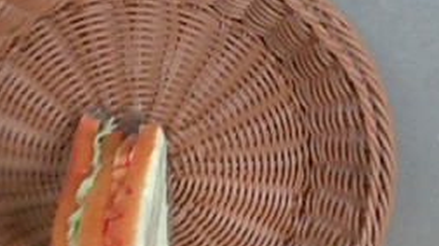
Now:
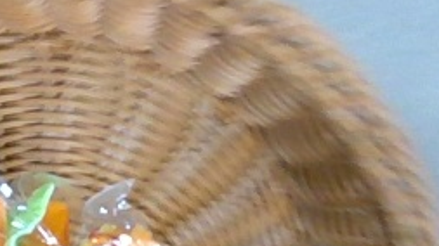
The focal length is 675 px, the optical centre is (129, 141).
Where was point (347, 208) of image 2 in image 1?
[323, 80]
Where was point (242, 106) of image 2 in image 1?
[246, 24]
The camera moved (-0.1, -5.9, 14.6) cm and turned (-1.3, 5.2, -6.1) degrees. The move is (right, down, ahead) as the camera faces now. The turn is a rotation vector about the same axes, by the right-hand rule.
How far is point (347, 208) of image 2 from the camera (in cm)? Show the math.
Same point in image 1: (323, 80)
Lens distortion: small
Without the rotation = (323, 80) rotated by (1.3, -5.2, 6.1) degrees = (265, 83)
Disparity in y = 83 - 208 = -125 px
Pixels from centre = 83 - 141 = -58 px
Depth = (focal length * move down - pixels from centre * move ahead) / disparity = (675 * (-5.9) - (-58) * 14.6) / (-125) = (-3982.5 - (-846.8)) / (-125) = -3135.7 / (-125) = 25.1 cm
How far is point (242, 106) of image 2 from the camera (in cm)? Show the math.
Same point in image 1: (246, 24)
Lens distortion: small
Without the rotation = (246, 24) rotated by (1.3, -5.2, 6.1) degrees = (197, 19)
Disparity in y = 19 - 106 = -87 px
Pixels from centre = 19 - 141 = -122 px
Depth = (focal length * move down - pixels from centre * move ahead) / disparity = (675 * (-5.9) - (-122) * 14.6) / (-87) = (-3982.5 - (-1781.2)) / (-87) = -2201.3 / (-87) = 25.3 cm
